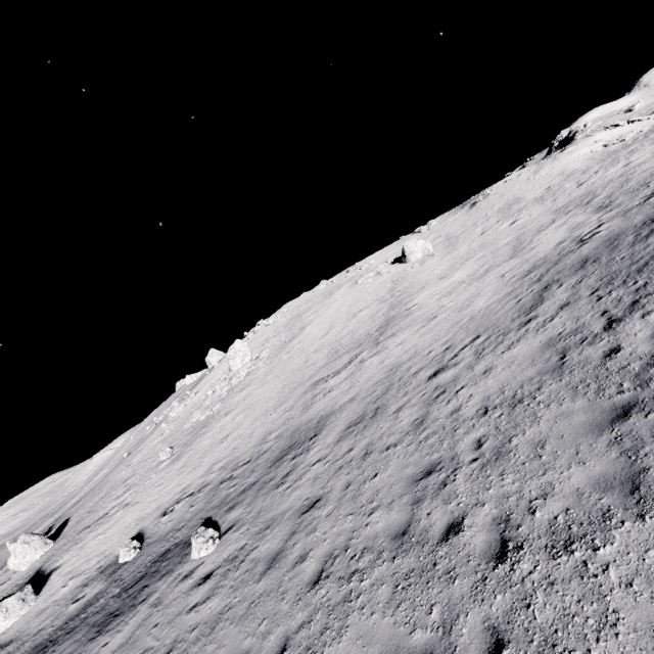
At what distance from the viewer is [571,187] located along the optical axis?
27812mm

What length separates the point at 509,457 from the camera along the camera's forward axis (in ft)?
23.0

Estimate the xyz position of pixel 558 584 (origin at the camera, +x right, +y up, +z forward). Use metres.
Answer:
(3.16, -3.51, 4.46)

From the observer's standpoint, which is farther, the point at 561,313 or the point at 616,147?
the point at 616,147

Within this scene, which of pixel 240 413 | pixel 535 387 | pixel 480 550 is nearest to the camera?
pixel 480 550

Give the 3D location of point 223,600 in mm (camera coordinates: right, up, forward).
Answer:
(-2748, -7243, 8664)

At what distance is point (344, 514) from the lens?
344 inches

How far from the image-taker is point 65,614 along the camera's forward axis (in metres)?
14.2

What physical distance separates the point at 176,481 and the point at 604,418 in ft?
77.0

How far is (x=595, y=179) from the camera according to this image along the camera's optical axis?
25781 millimetres

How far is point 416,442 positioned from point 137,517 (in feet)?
64.6

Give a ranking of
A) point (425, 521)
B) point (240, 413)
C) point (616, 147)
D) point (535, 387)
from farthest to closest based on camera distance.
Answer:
point (616, 147) > point (240, 413) > point (535, 387) > point (425, 521)

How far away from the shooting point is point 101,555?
18.1 meters

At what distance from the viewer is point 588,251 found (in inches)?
578

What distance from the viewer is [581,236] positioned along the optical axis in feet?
55.4

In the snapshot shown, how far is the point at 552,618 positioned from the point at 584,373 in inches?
221

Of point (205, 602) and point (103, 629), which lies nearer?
point (205, 602)

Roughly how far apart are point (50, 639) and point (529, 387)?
65.6ft

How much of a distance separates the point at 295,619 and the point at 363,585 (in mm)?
1639

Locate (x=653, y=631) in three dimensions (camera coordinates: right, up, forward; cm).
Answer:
(355, -331, 356)

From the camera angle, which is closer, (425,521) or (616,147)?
(425,521)

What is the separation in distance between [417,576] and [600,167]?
120ft

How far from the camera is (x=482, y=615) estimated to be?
4.68 m
